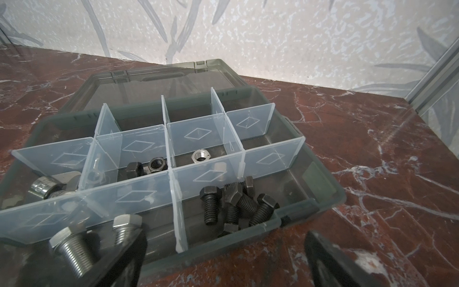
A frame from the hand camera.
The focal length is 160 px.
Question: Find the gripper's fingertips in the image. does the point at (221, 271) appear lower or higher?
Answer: lower

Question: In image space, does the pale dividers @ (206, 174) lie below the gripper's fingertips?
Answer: no

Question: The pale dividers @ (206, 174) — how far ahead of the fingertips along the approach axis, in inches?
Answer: 2.9 inches

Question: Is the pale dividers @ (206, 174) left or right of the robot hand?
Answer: left

